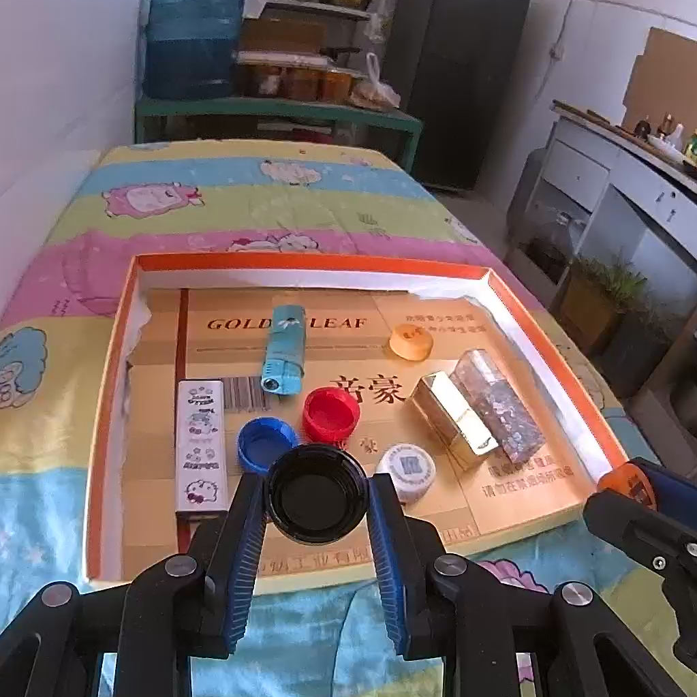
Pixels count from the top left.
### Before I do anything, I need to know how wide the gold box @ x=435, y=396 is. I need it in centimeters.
Just about 2.5cm.

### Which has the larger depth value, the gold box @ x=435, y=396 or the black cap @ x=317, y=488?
The gold box is the farther one.

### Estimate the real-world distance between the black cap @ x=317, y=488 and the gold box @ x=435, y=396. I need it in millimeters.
Around 138mm.

